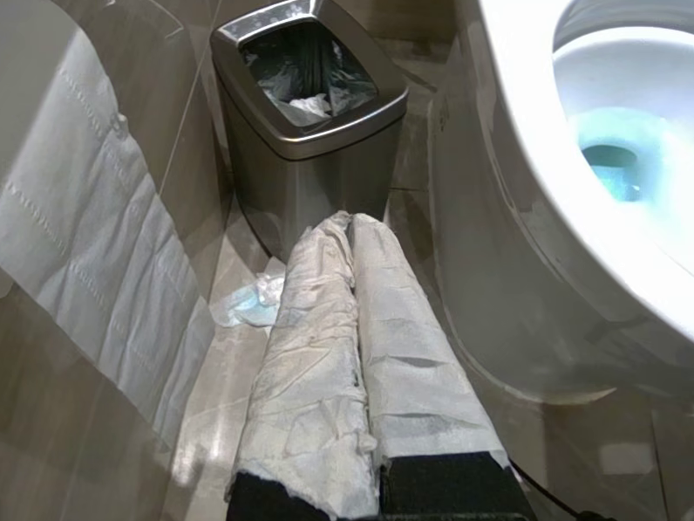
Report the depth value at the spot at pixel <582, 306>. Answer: 44.2 centimeters
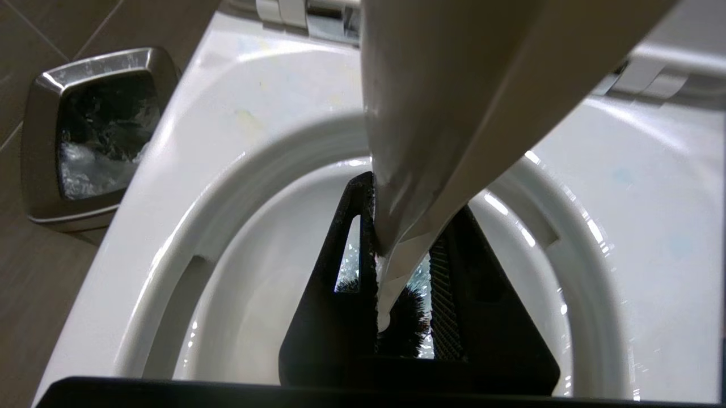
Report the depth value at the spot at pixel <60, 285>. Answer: 57.1 centimeters
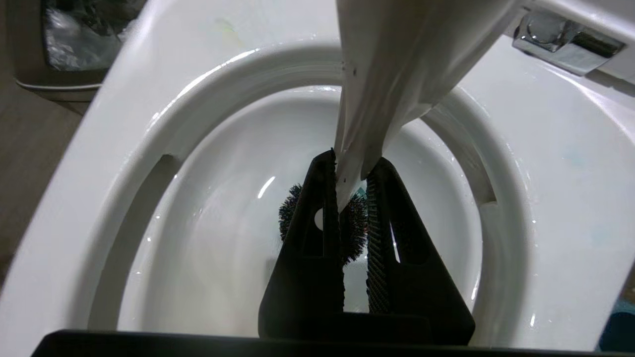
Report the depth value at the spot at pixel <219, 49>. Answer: 23.2 centimeters
